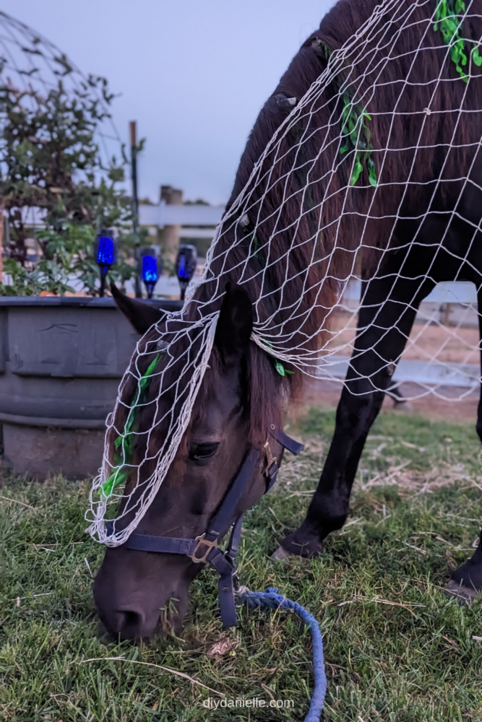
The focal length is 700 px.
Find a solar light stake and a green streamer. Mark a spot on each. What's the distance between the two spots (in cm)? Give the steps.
Solar light stake: at (104, 255), depth ≈ 218.6 cm
Green streamer: at (128, 436), depth ≈ 138.6 cm
Offset in the image plane ≈ 51.8 cm
Depth offset = 218.6 − 138.6 = 80.0 cm
Distance = √(offset in the image plane² + depth offset²) = √(51.8² + 80.0²) = 95.3 cm
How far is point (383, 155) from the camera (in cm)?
158.8
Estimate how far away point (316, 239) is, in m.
1.508
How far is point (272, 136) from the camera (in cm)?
153.8
